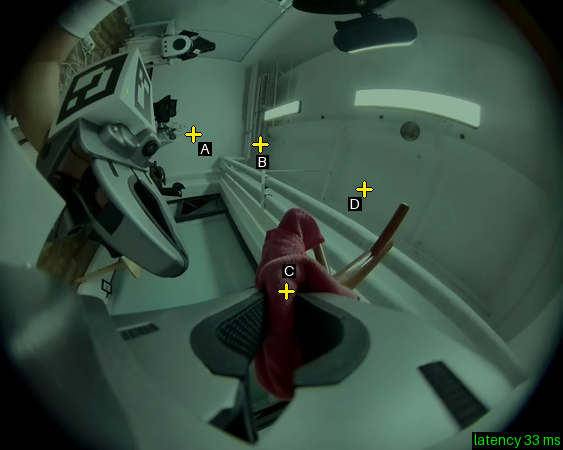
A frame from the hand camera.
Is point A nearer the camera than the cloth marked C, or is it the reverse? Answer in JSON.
{"value": "cloth marked C"}
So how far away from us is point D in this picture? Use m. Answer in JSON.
{"value_m": 1.51}
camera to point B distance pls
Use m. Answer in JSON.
{"value_m": 2.99}
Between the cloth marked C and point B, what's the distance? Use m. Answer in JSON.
{"value_m": 3.59}
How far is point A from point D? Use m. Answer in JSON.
{"value_m": 3.49}
